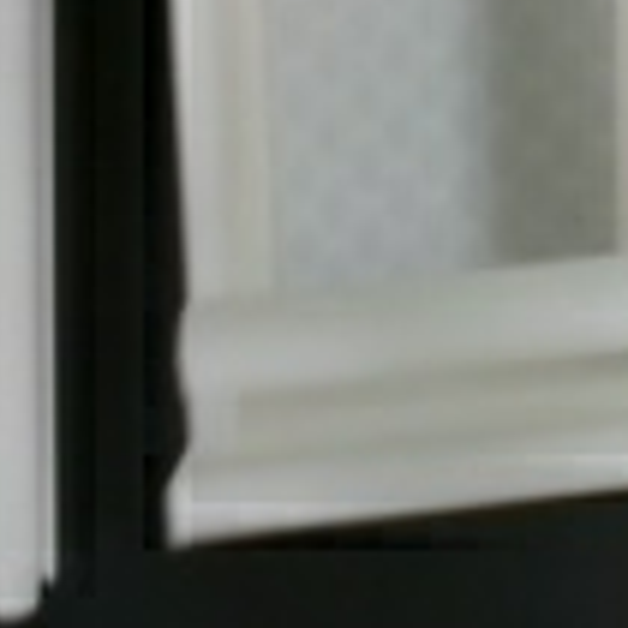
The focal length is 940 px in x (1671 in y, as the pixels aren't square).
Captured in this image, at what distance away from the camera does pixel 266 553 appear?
6.62 inches

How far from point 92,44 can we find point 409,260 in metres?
0.06

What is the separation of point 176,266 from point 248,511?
0.200 ft

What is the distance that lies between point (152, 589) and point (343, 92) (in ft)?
0.20

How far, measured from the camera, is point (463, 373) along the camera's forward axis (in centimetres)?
10.8

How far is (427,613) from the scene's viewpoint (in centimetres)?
16.7

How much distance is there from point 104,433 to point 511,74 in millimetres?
78

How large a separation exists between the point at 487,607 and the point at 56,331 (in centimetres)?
7.7

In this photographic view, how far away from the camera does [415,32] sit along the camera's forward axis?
15.6cm

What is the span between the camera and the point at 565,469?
0.349 ft

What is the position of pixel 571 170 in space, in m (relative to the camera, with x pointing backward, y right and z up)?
(-0.156, 0.043, 0.014)

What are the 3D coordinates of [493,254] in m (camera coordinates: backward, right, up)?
(-0.159, 0.030, 0.006)

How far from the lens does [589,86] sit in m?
0.15

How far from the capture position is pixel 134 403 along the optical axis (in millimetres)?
167

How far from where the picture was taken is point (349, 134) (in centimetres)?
15.9

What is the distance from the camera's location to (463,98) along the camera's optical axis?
0.16 meters

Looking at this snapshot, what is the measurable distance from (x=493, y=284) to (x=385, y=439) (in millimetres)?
16

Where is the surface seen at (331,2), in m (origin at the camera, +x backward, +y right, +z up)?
(-0.157, 0.003, 0.029)
